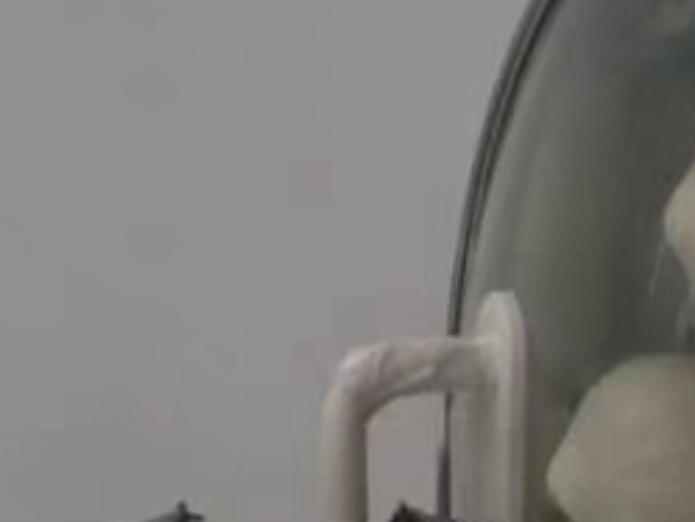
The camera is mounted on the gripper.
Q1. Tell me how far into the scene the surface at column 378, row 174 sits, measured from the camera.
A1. It's 55.0 centimetres away.

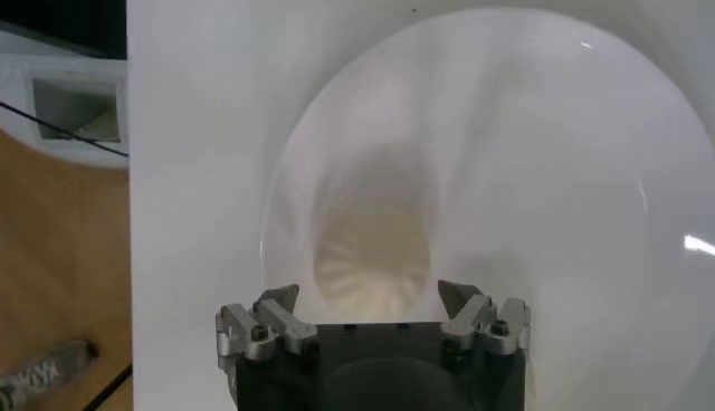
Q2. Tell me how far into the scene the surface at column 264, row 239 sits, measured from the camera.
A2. It's 24.4 centimetres away.

